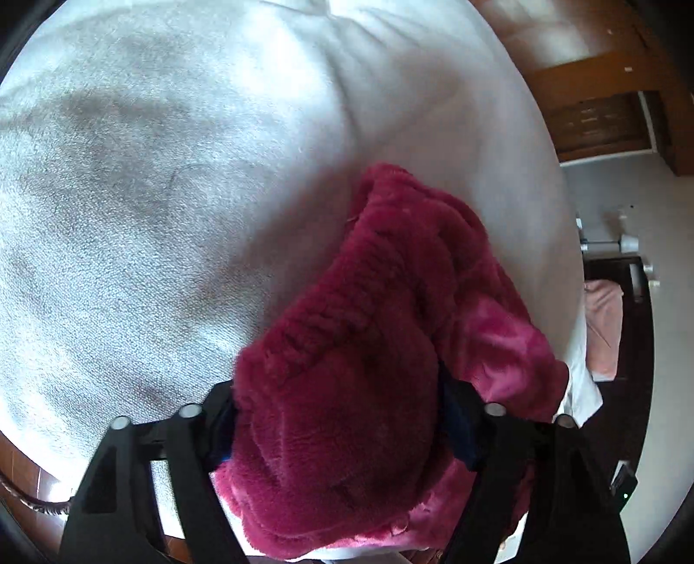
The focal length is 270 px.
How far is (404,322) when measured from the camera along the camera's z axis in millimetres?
100

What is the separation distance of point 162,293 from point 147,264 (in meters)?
0.016

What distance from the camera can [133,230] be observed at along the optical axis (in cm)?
9.3

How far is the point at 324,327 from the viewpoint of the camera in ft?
0.297

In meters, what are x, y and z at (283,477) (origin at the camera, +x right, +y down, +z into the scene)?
(-0.021, 0.063, 0.071)

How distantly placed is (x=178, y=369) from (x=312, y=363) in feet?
0.237

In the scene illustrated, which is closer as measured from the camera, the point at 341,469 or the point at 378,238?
the point at 341,469

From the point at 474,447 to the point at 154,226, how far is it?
15.4 centimetres

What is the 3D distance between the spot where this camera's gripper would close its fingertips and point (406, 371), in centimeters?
4.3

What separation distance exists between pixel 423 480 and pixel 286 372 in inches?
3.01

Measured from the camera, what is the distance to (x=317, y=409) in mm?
79

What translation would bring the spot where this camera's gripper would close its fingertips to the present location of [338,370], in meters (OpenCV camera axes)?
(-0.002, -0.007, -0.044)

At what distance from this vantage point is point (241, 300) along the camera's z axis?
0.122 meters

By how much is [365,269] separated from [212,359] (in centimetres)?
8.4

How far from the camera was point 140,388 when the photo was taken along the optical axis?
92 mm

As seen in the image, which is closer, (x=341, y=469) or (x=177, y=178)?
(x=341, y=469)

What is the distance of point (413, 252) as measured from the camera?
110 millimetres

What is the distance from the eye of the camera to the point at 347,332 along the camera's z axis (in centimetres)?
9.2

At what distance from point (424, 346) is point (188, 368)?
10.7 cm

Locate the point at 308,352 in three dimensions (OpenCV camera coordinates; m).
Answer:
(-0.012, 0.021, 0.087)

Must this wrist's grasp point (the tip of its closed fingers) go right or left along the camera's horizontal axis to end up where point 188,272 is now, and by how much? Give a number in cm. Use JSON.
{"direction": "left", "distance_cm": 7.3}

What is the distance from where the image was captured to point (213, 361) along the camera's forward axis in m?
0.115

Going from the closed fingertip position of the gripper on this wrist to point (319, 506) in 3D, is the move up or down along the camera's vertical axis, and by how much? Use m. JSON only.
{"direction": "down", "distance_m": 0.039}

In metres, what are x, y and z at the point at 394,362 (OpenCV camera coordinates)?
(0.018, 0.027, 0.094)
